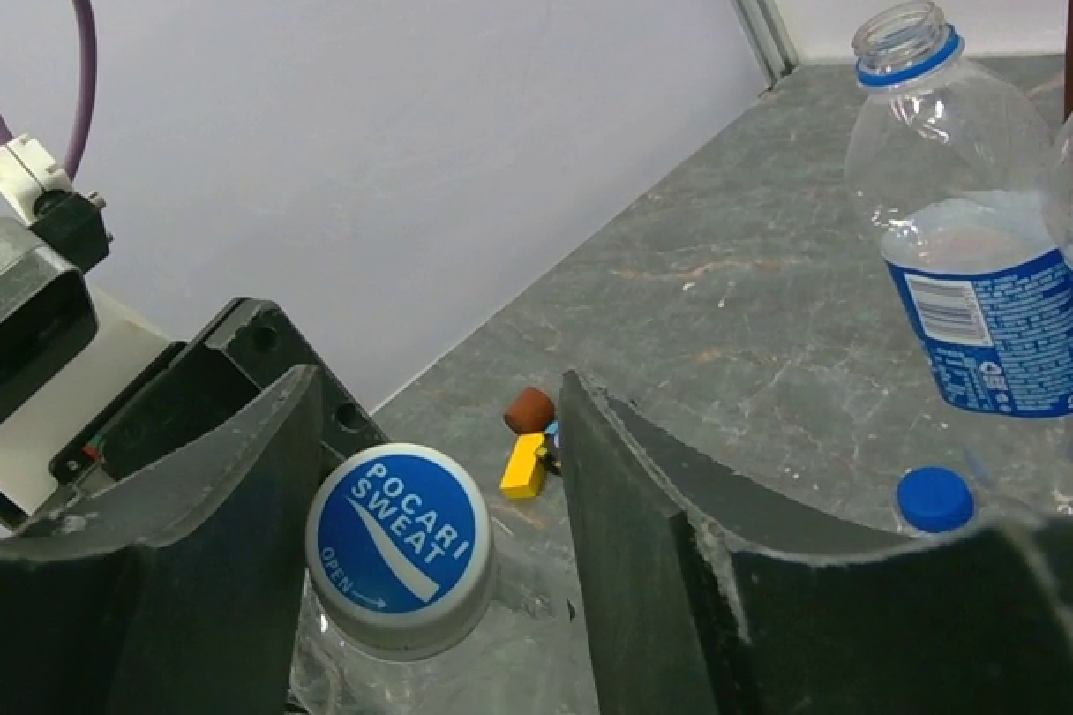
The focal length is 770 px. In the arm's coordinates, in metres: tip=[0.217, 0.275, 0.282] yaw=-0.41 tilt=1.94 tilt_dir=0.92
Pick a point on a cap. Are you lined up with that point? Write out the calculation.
Cap: at (397, 519)
Spot straight below the gripper: below the image
Offset right in the image ≈ -0.006 m
Offset up in the image ≈ -0.036 m (as if seen from straight overhead; perspective puts the point's pixel above the landing spot)
Image right, in the arm's axes = (cos(yaw), sin(yaw)) = (cos(-0.41), sin(-0.41)) = (0.917, -0.399)
Image up, in the arm's axes = (-sin(yaw), cos(yaw)) = (0.399, 0.917)
Move = offset right × image right + offset up × image up = -0.006 × (0.917, -0.399) + (-0.036) × (0.399, 0.917) = (-0.020, -0.031) m
New position = tip + move = (0.217, 0.275) + (-0.020, -0.031) = (0.197, 0.244) m
Length of the move = √((-0.020)² + (-0.031)²) = 0.037 m
Lined up (within 0.02 m)? 0.037 ≥ 0.02, so no
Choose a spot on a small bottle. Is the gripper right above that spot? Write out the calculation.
Small bottle: at (438, 634)
Spot straight below the gripper: below the image
Offset right in the image ≈ -0.008 m
Offset up in the image ≈ -0.048 m (as if seen from straight overhead; perspective puts the point's pixel above the landing spot)
Image right, in the arm's axes = (cos(yaw), sin(yaw)) = (cos(-0.41), sin(-0.41)) = (0.917, -0.399)
Image up, in the arm's axes = (-sin(yaw), cos(yaw)) = (0.399, 0.917)
Move = offset right × image right + offset up × image up = -0.008 × (0.917, -0.399) + (-0.048) × (0.399, 0.917) = (-0.026, -0.041) m
New position = tip + move = (0.217, 0.275) + (-0.026, -0.041) = (0.191, 0.234) m
Length of the move = √((-0.026)² + (-0.041)²) = 0.049 m
Lined up (within 0.02 m)? 0.049 ≥ 0.02, so no
